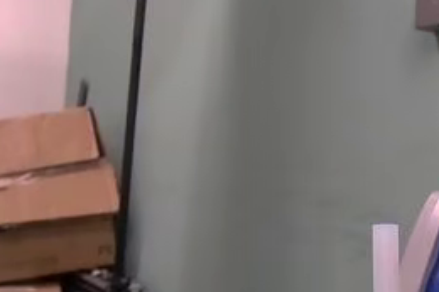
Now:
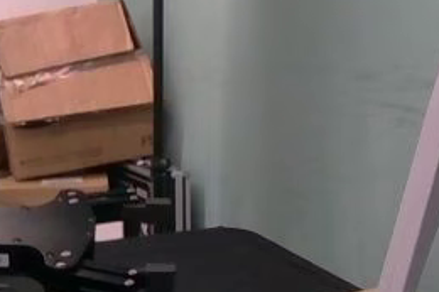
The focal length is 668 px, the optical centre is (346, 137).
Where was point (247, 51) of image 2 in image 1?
[213, 168]
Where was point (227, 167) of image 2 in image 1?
[185, 283]
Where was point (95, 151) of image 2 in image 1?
[50, 259]
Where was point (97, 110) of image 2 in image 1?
[55, 218]
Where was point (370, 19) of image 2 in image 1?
[337, 149]
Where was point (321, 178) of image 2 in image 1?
out of view
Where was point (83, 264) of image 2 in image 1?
out of view
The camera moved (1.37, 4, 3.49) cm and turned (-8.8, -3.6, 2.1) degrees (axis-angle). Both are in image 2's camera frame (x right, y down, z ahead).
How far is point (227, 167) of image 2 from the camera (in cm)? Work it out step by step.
In image 1: (185, 283)
Lens distortion: small
With the camera's turn undone = (185, 283) rotated by (8.8, 3.6, -2.1) degrees = (235, 182)
Parallax in y = 182 - 167 = 15 px
Pixels from centre = 182 - 137 = 45 px
Depth = (focal length * move down - pixels from centre * move ahead) / parallax = (668 * 4 - 45 * 3.49) / 15 = (2672 - 157.05) / 15 = 2514.95 / 15 = 167.7 cm
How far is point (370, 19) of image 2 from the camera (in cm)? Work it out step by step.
In image 1: (337, 149)
Lens distortion: small
With the camera's turn undone = (337, 149) rotated by (8.8, 3.6, -2.1) degrees = (378, 45)
Parallax in y = 45 - 19 = 26 px
Pixels from centre = 45 - 137 = -92 px
Depth = (focal length * move down - pixels from centre * move ahead) / parallax = (668 * 4 - (-92) * 3.49) / 26 = (2672 - (-321.08)) / 26 = 2993.08 / 26 = 115.1 cm
